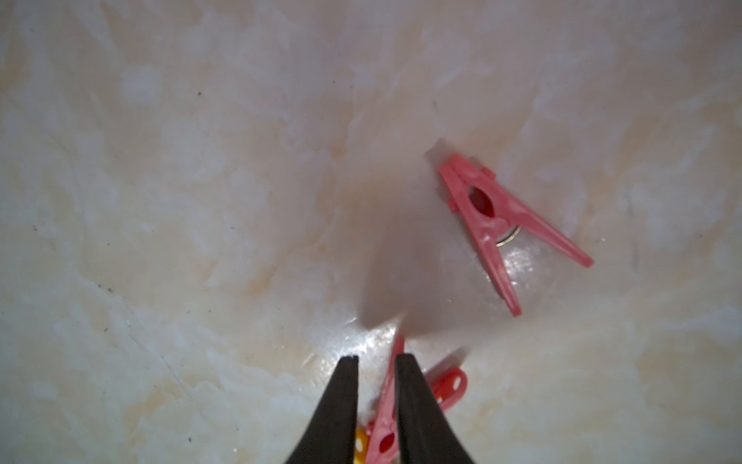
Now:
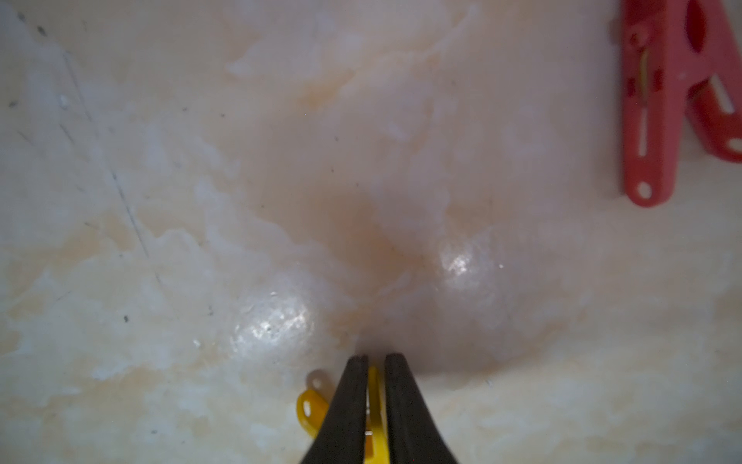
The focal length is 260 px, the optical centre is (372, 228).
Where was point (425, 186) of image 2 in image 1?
[347, 325]
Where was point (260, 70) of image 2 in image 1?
[222, 280]
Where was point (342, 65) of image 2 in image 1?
[268, 265]
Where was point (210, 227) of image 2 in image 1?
[221, 376]
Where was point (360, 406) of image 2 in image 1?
on the gripper
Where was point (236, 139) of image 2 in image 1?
[221, 322]
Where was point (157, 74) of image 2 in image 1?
[169, 296]
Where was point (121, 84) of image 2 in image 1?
[153, 307]
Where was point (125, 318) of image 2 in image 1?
[189, 439]
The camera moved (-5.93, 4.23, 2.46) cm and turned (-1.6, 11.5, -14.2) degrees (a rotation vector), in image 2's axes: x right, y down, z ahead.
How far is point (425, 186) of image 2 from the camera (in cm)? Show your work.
Same point in image 1: (347, 325)
Lens distortion: small
With the camera's turn undone = (347, 325) rotated by (1.6, -11.5, 14.2) degrees = (270, 305)
Parallax in x = 270 - 425 = -155 px
Pixels from centre = 270 - 372 = -102 px
Depth = (focal length * move right - pixels from centre * move ahead) / parallax = (260 * (-5.93) - (-102) * 2.46) / (-155) = (-1541.8 - (-250.92)) / (-155) = -1290.88 / (-155) = 8.3 cm
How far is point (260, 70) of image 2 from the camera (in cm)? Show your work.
Same point in image 1: (222, 280)
Lens distortion: small, but non-square pixels can throw off triangulation
Depth: about 7.7 cm
